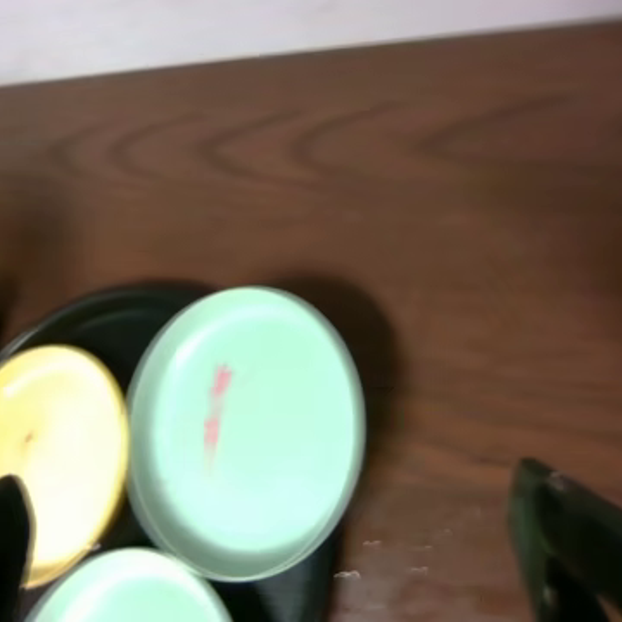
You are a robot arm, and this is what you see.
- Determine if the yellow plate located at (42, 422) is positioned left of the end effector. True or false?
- True.
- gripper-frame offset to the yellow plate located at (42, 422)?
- Left 0.181 m, down 0.211 m and forward 0.316 m.
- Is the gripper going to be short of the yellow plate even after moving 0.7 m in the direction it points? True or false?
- False.
